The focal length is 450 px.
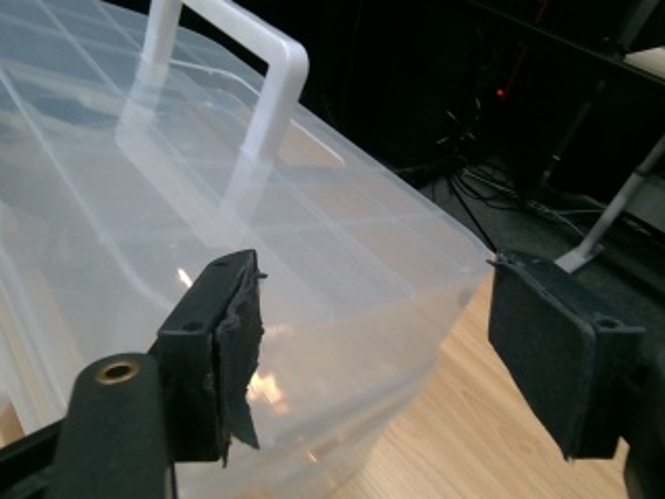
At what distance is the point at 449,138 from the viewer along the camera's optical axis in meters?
1.815

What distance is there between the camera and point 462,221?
171.5 cm

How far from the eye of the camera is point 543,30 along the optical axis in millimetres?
1051

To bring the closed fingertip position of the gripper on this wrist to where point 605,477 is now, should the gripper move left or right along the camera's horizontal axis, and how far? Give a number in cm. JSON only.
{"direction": "right", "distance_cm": 19.9}

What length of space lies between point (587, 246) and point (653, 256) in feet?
1.239

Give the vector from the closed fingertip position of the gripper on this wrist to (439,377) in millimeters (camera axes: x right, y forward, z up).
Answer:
(80, 268, -102)

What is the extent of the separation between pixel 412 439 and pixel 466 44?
58.01 inches

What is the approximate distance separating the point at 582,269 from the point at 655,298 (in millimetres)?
256

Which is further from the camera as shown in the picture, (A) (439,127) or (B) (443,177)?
(B) (443,177)

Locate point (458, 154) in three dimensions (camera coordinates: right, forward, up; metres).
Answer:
(0.529, 1.891, 0.397)

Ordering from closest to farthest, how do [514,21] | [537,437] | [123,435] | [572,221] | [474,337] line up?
1. [123,435]
2. [537,437]
3. [474,337]
4. [514,21]
5. [572,221]

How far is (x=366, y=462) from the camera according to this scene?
1.038 feet

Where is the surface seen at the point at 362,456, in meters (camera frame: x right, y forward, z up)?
(0.020, 0.298, -0.137)

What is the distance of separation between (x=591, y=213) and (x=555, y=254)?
1.139 feet

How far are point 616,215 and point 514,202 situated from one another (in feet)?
1.385

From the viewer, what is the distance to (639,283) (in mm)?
1603

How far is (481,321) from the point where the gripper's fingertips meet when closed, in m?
0.359

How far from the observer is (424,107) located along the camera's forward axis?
5.467 ft

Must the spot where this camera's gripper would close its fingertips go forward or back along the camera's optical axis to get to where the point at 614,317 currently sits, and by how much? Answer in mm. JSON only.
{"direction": "back", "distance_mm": 42}

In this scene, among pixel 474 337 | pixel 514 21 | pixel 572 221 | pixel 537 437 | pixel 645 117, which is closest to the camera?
pixel 537 437

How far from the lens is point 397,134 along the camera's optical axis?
1772mm

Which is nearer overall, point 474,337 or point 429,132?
point 474,337

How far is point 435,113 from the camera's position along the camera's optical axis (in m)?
1.660

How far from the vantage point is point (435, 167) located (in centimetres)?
181.3

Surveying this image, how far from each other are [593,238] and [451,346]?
1.440 m

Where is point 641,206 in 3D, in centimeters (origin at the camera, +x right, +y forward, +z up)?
(101.9, 146.7, 14.0)

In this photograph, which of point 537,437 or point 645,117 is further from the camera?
point 645,117
